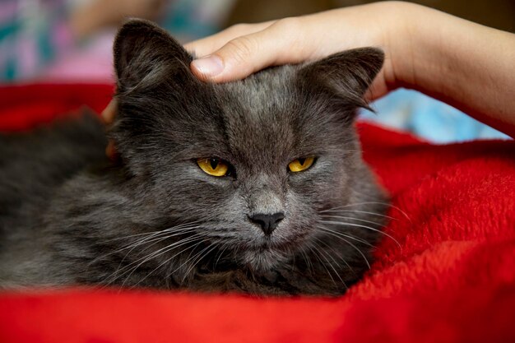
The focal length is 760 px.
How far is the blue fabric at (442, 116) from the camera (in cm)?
59.7
